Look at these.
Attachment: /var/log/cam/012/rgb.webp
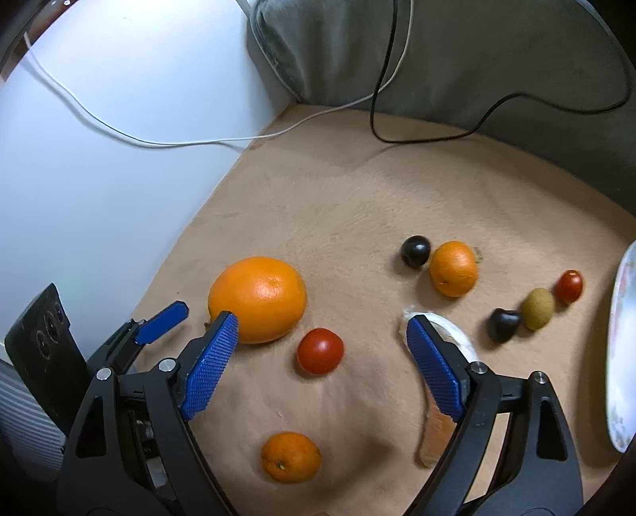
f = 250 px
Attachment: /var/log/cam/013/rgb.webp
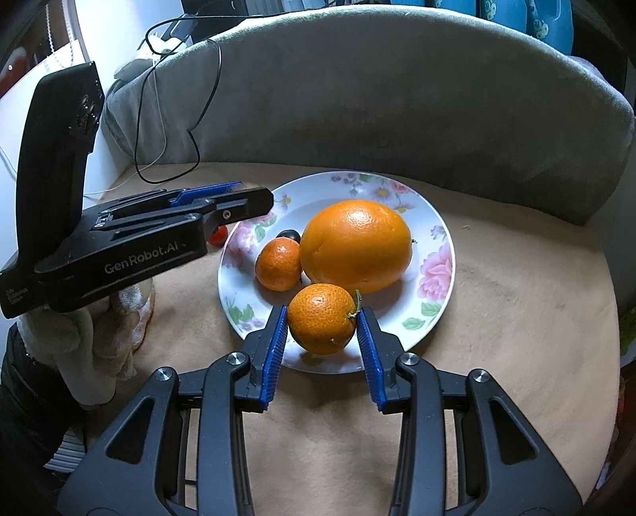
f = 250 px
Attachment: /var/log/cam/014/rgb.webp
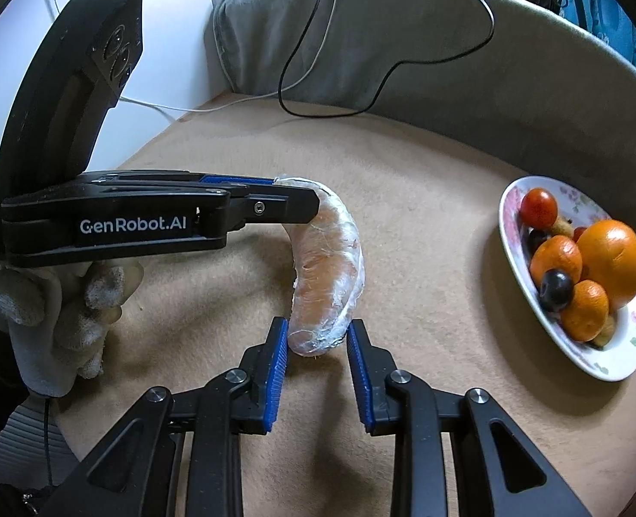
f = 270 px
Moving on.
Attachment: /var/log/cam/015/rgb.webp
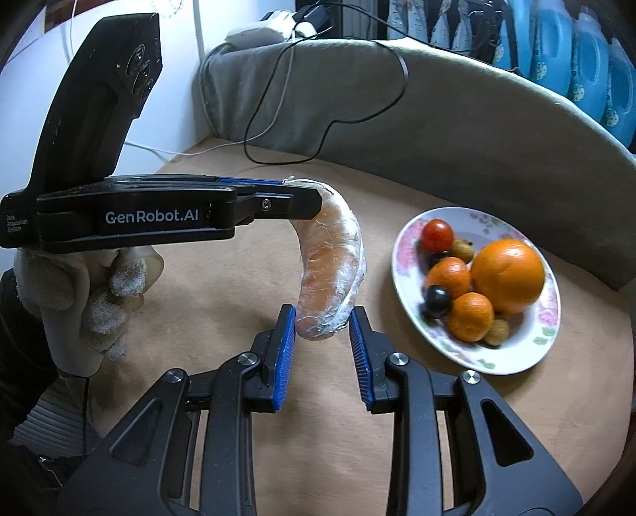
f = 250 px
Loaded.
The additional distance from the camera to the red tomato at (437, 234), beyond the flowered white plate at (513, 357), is 0.07 m.
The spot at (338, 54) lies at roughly 0.23 m from the camera.
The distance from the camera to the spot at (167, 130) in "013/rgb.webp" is 0.31 m.
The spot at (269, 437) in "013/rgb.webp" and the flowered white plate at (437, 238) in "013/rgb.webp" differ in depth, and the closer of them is the spot at (269, 437) in "013/rgb.webp".
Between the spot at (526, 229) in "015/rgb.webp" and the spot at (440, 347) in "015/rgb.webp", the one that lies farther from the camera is the spot at (526, 229) in "015/rgb.webp".
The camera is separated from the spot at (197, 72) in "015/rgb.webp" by 0.35 m.
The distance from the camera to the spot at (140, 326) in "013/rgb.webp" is 0.18 m.
